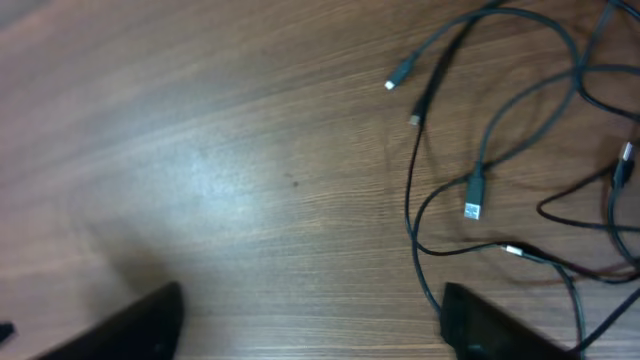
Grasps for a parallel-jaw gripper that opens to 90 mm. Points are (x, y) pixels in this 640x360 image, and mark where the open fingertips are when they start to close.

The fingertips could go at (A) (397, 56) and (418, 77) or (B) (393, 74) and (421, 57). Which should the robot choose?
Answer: A

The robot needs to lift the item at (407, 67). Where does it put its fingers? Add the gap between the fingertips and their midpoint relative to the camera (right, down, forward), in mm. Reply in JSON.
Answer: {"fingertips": [[387, 57], [417, 86]], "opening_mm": 40, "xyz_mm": [80, -101, 304]}

